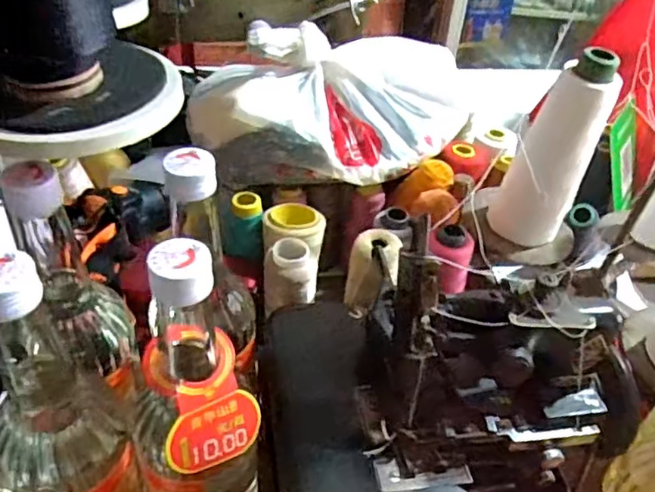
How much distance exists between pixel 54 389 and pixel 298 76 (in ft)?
1.192

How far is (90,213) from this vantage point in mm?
492

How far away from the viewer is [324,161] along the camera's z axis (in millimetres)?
529

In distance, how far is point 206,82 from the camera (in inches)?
22.97

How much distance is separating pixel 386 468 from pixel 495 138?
0.438 metres

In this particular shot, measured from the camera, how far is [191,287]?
0.897ft

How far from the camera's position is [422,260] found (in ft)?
1.046

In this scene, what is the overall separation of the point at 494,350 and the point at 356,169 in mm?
245

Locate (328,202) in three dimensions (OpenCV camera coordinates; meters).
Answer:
(0.001, -0.043, 0.581)

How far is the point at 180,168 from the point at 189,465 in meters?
0.165

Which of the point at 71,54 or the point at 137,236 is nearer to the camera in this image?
the point at 71,54

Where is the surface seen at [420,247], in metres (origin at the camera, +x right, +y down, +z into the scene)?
(0.051, 0.001, 0.323)

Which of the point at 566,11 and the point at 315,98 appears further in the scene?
the point at 566,11

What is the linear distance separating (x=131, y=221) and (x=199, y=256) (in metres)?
0.251

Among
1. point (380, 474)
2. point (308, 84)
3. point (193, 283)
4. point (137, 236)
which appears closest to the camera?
point (193, 283)

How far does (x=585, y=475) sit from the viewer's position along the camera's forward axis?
0.429 m

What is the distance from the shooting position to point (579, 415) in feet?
1.263

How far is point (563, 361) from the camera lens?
37.1 cm

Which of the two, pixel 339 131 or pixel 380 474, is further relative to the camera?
pixel 339 131

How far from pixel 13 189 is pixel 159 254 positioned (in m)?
0.100

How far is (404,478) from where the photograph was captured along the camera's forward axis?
348 millimetres

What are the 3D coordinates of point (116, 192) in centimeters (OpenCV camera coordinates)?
(-18.4, -4.6, 51.0)

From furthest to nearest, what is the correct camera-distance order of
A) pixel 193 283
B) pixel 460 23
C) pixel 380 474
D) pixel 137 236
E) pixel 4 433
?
pixel 460 23
pixel 137 236
pixel 380 474
pixel 4 433
pixel 193 283
